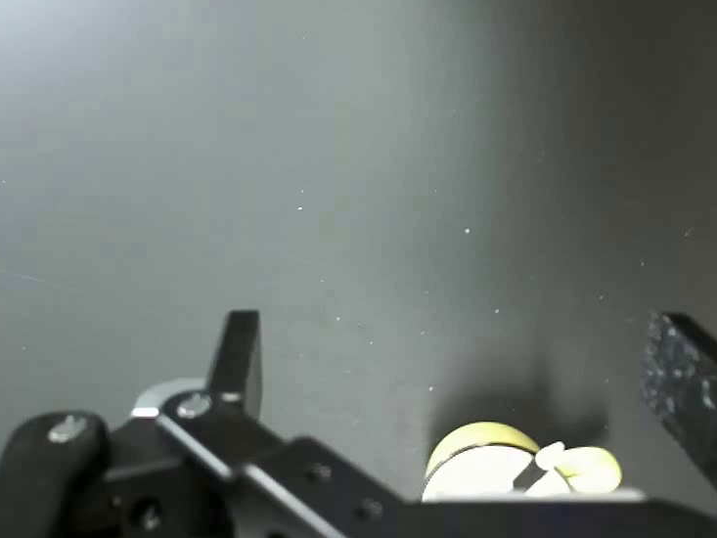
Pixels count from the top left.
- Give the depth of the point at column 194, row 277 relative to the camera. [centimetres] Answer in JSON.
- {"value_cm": 53.5}
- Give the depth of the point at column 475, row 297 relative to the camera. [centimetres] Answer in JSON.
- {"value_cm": 51.2}
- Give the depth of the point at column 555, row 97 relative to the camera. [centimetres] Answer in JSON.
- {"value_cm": 50.5}
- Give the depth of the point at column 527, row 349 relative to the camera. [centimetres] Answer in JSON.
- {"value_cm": 50.8}
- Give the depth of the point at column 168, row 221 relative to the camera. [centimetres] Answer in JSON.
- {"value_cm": 53.7}
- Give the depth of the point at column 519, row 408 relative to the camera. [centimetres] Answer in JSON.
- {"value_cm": 50.9}
